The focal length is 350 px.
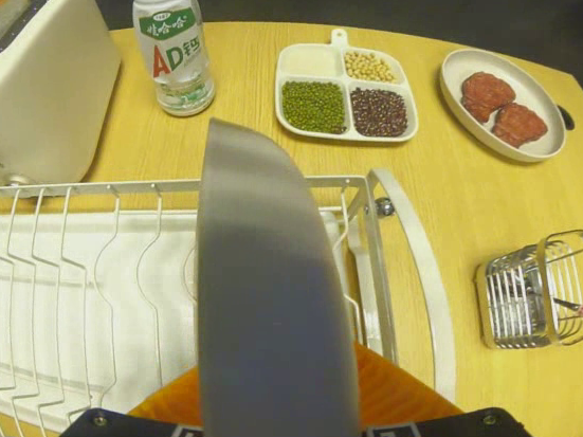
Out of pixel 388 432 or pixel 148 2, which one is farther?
pixel 148 2

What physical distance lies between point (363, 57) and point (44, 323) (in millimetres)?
478

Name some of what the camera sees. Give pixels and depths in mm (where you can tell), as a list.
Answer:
- small wire basket [545, 290]
- white wire dish rack [56, 295]
- wooden table [492, 202]: 331 mm
- grey plate [271, 317]
- milk bottle [171, 38]: 241 mm
- white toaster [32, 85]: 183 mm

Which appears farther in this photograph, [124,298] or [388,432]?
[124,298]

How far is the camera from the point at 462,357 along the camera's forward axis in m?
0.27

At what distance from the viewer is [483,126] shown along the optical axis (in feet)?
1.19

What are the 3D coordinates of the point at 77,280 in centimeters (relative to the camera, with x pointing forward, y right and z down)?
(25.4, -18.4, 6.3)

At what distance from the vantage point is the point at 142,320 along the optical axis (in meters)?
0.25

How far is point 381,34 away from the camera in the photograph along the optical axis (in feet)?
1.42

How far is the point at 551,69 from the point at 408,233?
632 mm

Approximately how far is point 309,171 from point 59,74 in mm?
255

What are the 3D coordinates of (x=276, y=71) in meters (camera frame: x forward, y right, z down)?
(0.359, -0.018, -0.190)

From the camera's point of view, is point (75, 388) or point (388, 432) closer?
point (388, 432)

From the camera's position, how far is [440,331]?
0.477ft

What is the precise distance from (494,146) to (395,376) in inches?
13.61

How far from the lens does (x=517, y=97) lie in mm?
394

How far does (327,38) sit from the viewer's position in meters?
0.41

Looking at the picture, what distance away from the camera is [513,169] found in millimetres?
351
